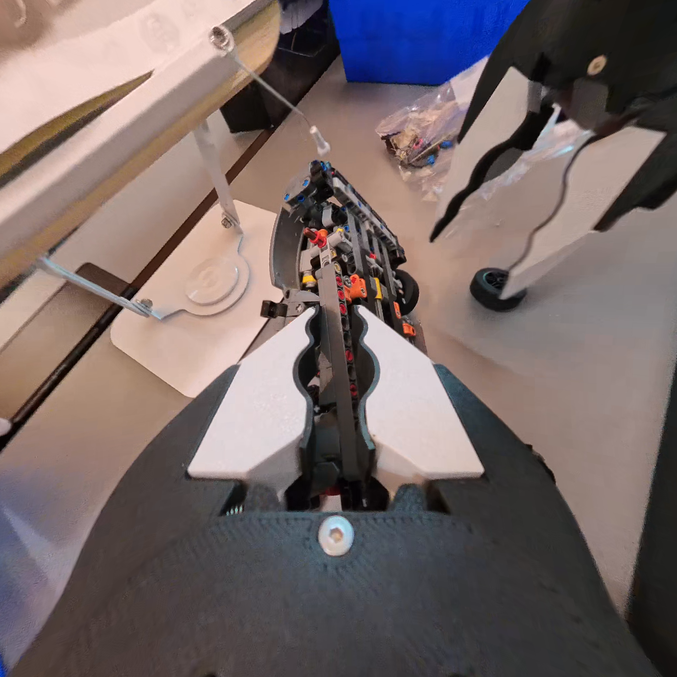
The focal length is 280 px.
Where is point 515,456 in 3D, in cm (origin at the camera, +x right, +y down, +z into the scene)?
(4.1, 2.7, 6.6)

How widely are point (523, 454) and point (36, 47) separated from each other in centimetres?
25.2

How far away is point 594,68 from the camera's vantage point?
12.3 centimetres

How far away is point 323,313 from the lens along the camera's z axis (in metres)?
0.142

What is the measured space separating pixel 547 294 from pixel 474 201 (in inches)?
5.03

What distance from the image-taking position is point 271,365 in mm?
94

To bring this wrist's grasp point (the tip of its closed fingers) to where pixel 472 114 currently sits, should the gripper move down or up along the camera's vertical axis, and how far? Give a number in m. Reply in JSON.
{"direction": "up", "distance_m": 0.116}

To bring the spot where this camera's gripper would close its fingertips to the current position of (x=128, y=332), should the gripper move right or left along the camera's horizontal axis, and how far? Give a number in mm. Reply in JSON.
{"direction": "left", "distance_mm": 233}

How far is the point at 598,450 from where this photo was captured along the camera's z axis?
0.205m

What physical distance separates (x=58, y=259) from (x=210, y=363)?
31.0cm

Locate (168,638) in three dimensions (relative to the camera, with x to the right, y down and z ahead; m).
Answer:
(-0.023, 0.041, 0.039)

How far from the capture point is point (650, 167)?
121 millimetres

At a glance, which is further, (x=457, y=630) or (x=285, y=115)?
(x=285, y=115)

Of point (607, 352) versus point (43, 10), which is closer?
point (43, 10)

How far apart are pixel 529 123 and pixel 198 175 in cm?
41.6

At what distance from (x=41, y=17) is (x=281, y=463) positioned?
0.229m

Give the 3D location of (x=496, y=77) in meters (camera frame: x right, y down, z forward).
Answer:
(0.085, -0.140, 0.153)

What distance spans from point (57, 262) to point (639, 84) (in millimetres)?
576

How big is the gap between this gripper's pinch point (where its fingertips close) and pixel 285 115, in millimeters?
437

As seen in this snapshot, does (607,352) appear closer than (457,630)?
No

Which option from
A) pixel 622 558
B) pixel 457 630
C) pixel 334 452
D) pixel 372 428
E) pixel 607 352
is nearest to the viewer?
pixel 457 630

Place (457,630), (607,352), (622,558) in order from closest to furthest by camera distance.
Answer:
1. (457,630)
2. (622,558)
3. (607,352)

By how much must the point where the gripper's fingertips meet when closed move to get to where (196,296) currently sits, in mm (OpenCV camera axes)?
(-154, -31, 157)

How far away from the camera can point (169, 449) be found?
68 mm

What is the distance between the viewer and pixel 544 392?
8.88 inches

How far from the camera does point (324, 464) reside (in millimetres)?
116

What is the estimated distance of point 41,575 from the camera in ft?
0.768
